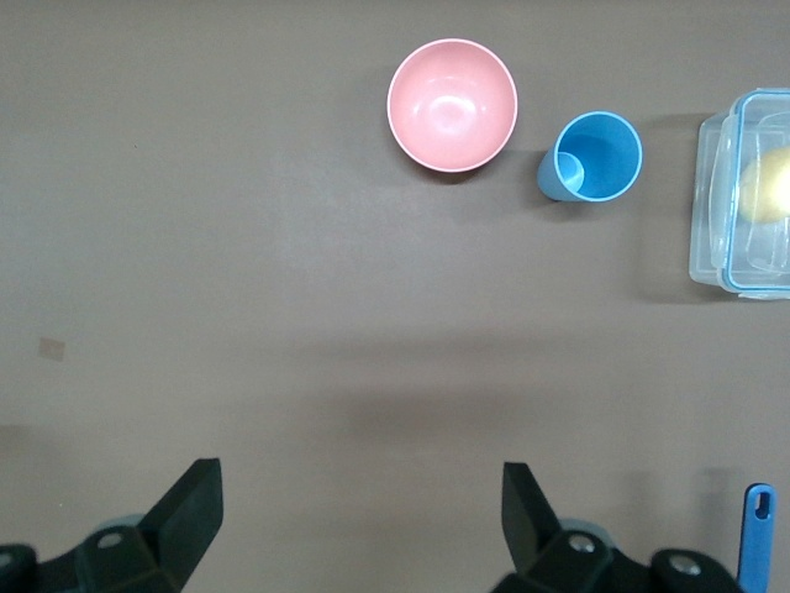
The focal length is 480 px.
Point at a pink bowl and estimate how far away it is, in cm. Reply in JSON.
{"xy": [451, 99], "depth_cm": 52.7}
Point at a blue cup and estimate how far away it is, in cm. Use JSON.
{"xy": [594, 161], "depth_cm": 51.4}
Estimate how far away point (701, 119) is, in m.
0.543
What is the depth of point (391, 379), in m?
0.568
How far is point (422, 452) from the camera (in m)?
0.575
